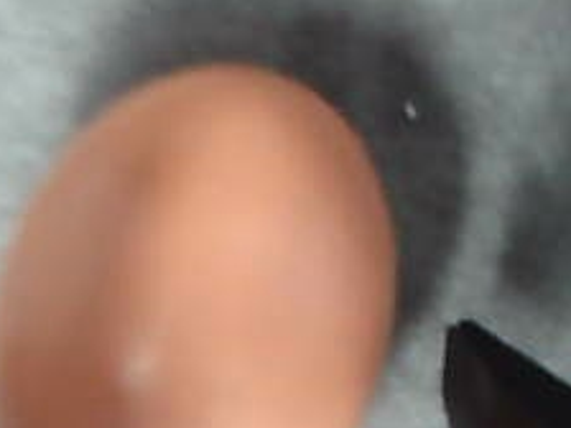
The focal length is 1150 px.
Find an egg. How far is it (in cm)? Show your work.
Location: (195, 306)
Edge pixels: (3, 260), (366, 402)
Span in the image = √((366 − 3)² + (402 − 260)²) = 390 px
Real span ≈ 4.1 cm
Depth = focal length × real span / span in the image = 1150 × 4.1 / 390 = 12.1 cm
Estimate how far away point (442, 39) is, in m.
0.141
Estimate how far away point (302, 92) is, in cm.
12.4
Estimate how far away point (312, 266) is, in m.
0.113
